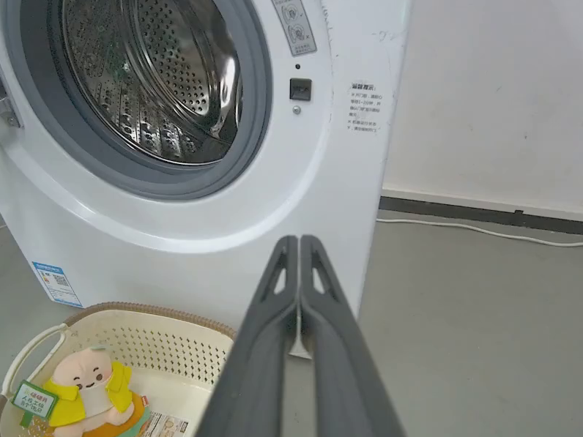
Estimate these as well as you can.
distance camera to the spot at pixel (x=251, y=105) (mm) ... 395
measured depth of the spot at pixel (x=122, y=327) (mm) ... 576
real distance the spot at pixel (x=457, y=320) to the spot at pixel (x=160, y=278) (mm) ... 582
